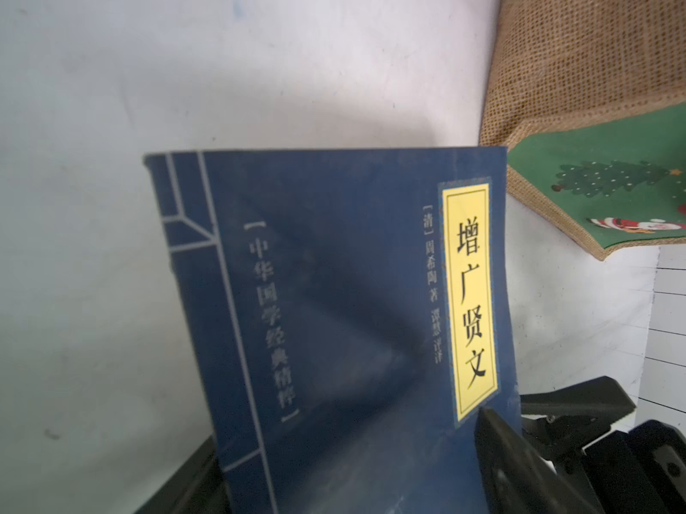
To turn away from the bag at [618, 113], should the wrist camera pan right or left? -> Left.
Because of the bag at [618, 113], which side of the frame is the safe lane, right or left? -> Left.
